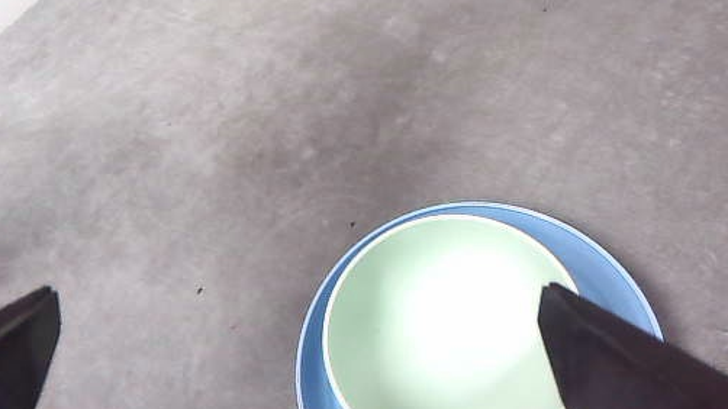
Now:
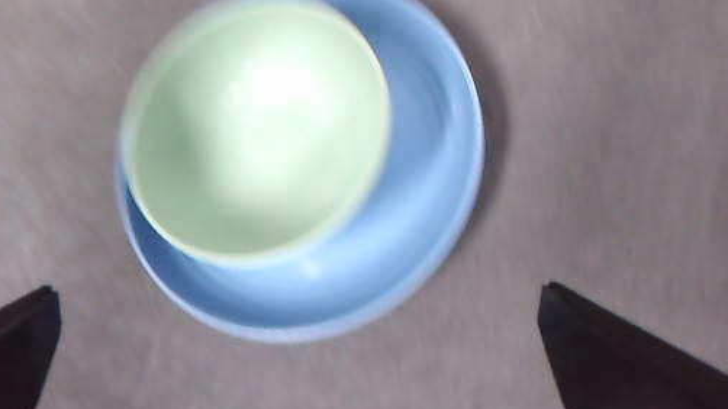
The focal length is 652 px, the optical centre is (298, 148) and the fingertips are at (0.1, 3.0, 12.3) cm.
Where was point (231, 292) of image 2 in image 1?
out of view
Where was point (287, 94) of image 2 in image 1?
[476, 310]
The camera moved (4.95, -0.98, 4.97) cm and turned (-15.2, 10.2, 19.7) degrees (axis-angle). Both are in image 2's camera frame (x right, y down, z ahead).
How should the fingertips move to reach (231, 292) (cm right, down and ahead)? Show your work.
Match in image 1: out of view, so can't triangulate
Estimated depth ≈ 35.0 cm
Right of the camera = (x − centre x) × depth ÷ focal length = (231 − 298) × 35.0 ÷ 652 = -3.6 cm
Down from the camera = (y − centre y) × depth ÷ focal length = (292 − 148) × 35.0 ÷ 652 = 7.7 cm
From the fingertips = (right, down, depth) − fingertips = (-3.6, 7.7, 35.0) − (0.1, 3.0, 12.3) = (-3.7, 4.7, 22.7) cm
If I closed now, would that point be between the fingertips? no
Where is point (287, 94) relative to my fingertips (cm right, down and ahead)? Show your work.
Match in image 1: (476, 310)
Lens distortion: small
With the camera's turn undone = (476, 310) rotated by (15.2, -10.2, -19.7) degrees = (368, 88)
Shift in x = 368 − 287 = 81 px
Pixels from centre = 368 − 298 = 70 px
Depth = (focal length × move right − pixels from centre × move ahead) ÷ shift = (652 × 4.95 − 70 × 4.97) ÷ 81 = (3227.4 − 347.9) ÷ 81 = 2879.5 ÷ 81 = 35.5 cm
Right of the camera = (x − centre x) × depth ÷ focal length = (287 − 298) × 35.5 ÷ 652 = -0.6 cm
Down from the camera = (y − centre y) × depth ÷ focal length = (94 − 148) × 35.5 ÷ 652 = -2.9 cm
From the fingertips = (right, down, depth) − fingertips = (-0.6, -2.9, 35.5) − (0.1, 3.0, 12.3) = (-0.7, -5.9, 23.2) cm
If I closed now, would that point be between the fingertips? no
